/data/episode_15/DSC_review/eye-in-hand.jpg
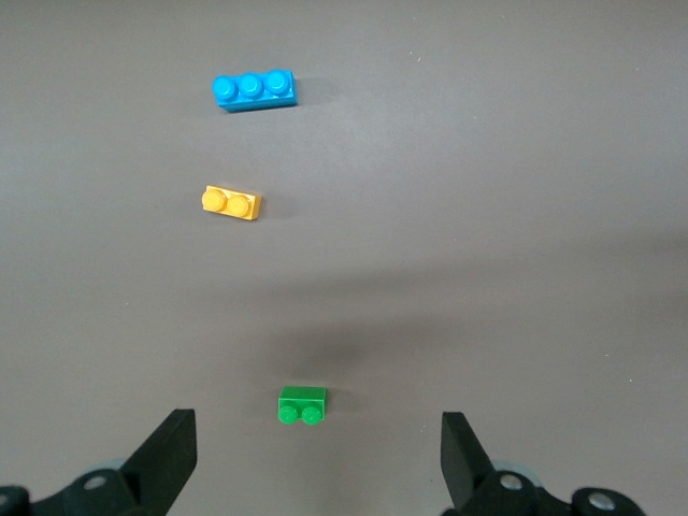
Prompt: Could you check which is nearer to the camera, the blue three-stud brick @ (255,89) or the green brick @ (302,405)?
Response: the blue three-stud brick

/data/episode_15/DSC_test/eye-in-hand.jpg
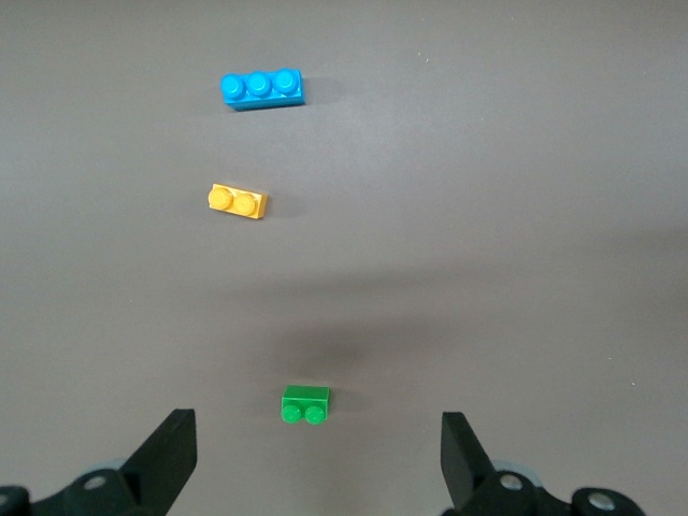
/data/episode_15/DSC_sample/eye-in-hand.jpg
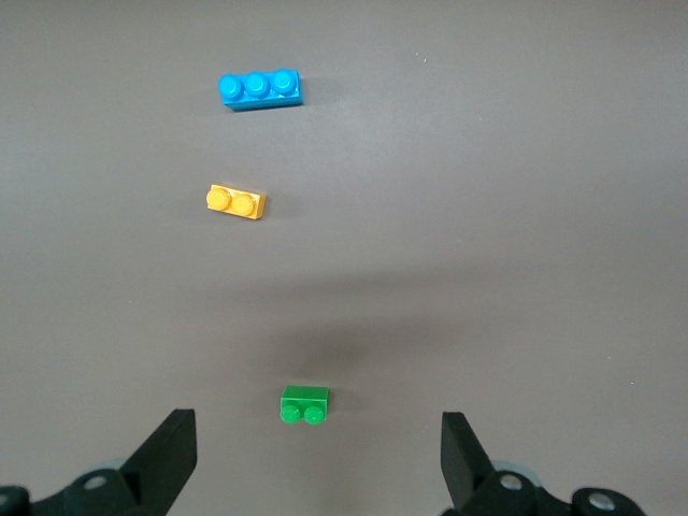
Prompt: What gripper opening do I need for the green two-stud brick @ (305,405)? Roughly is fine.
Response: 6 cm

